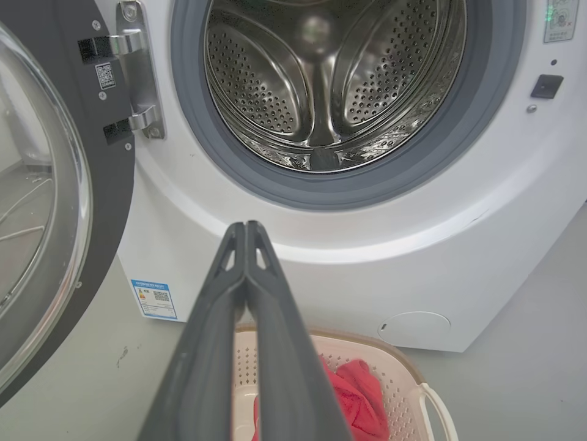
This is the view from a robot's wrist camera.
Do you think the drum at <315, 92> or the surface at <9, 222> is closer to the camera? Tell me briefly.
=> I'd say the surface at <9, 222>.
What is the distance between the camera and the surface at <316, 55>? Tell me briefly.
=> Somewhere near 65.3 cm.
How far from the camera would you say the surface at <531, 150> is? Tell me briefly.
=> Roughly 35.5 cm.
Report the point-to-point distance between the surface at <9, 222> and the drum at <315, 92>. Tell me briefly.
=> 63.3 cm
From where this photo was taken, how far away is the surface at <70, 171>? Tell me briefly.
=> The camera is 18.5 cm from the surface at <70, 171>.
